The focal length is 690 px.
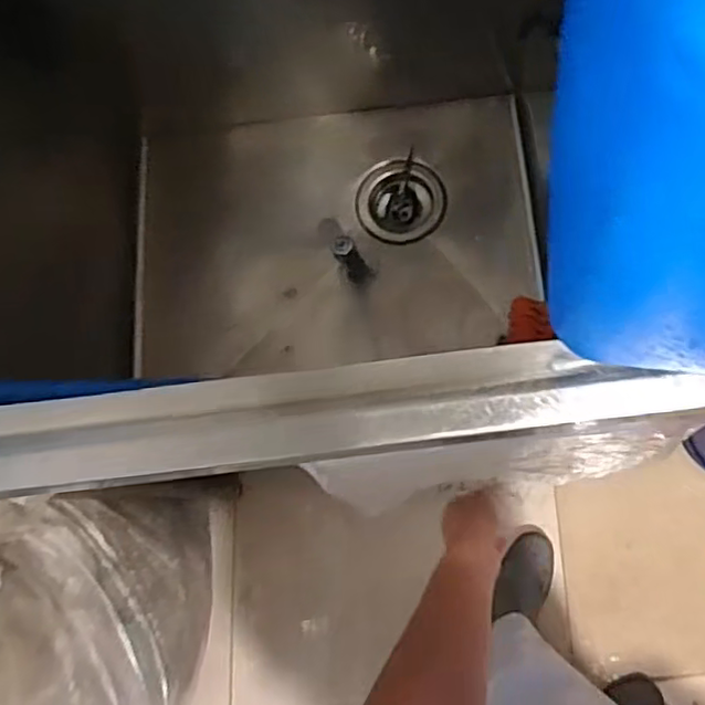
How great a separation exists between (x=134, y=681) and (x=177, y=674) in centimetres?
12.1

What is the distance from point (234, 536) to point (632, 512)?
2.410 ft

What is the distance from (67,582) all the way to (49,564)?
3.3cm

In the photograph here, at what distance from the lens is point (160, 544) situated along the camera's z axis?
3.433ft

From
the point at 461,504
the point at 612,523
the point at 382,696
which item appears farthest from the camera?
the point at 612,523

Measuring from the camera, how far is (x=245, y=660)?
1.367m

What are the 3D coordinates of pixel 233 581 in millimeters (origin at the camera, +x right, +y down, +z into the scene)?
(-192, 410, 1376)

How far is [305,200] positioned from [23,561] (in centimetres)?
51.7

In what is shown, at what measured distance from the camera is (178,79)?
0.918 m

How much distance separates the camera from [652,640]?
1.189 meters

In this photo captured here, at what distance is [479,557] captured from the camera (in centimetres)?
57.1

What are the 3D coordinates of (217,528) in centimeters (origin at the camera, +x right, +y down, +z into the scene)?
(-22.2, 31.2, 136.8)

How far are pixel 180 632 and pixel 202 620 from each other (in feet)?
0.297

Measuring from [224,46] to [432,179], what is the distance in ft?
1.023

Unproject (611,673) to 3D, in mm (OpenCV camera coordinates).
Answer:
(468, 560, 1201)

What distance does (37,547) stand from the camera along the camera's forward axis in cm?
87.7

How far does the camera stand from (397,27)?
0.938 m

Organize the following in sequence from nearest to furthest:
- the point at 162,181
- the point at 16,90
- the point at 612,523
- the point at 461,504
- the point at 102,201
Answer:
the point at 461,504 → the point at 16,90 → the point at 102,201 → the point at 162,181 → the point at 612,523

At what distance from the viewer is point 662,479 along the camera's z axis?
3.935 ft

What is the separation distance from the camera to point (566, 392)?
1.549 ft

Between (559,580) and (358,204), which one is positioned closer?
(358,204)

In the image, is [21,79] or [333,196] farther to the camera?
[333,196]
